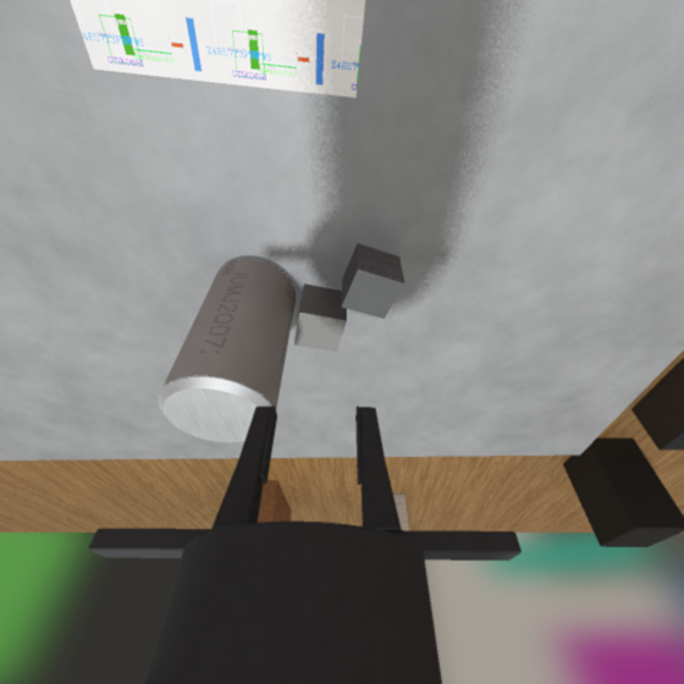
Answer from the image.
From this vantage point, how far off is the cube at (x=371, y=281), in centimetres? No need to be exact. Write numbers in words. twenty-three centimetres
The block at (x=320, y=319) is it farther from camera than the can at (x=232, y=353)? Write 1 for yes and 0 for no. 1
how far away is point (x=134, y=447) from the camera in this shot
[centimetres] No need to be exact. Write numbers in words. forty-eight centimetres
